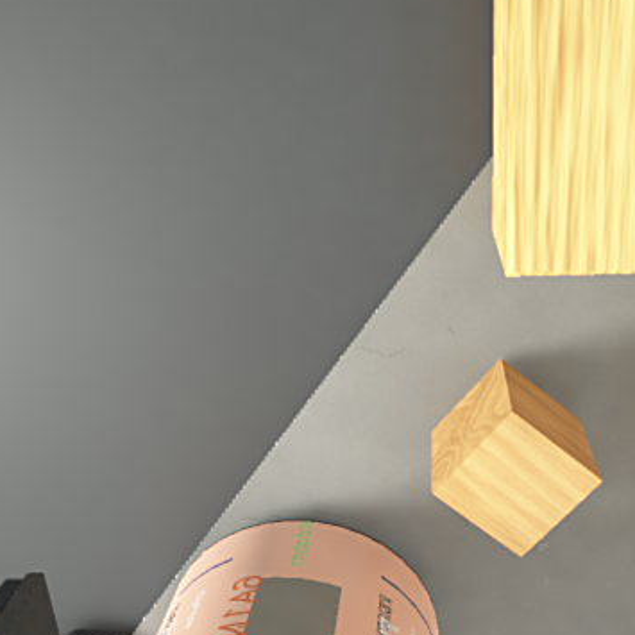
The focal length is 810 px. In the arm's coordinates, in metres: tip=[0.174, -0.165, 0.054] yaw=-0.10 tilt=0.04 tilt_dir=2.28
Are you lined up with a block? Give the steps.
Block: pixel (512, 458)
Where the gripper would land: (423, 338)
Gap right in the picture ~ 0.019 m
Gap up in the picture ~ -0.017 m
Picture right, in the arm's axes = (cos(yaw), sin(yaw)) = (cos(-0.10), sin(-0.10)) = (0.995, -0.100)
Picture up, in the arm's axes = (-sin(yaw), cos(yaw)) = (0.100, 0.995)
Move = gap right * picture right + gap up * picture up = 0.019 * (0.995, -0.100) + (-0.017) * (0.100, 0.995) = (0.017, -0.019) m
Goal = tip + move = (0.174, -0.165) + (0.017, -0.019) = (0.191, -0.184) m
Length of the move = sqrt(0.017**2 + (-0.019)**2) = 0.025 m
Lined up (within 0.02 m)? 0.025 >= 0.02, so no
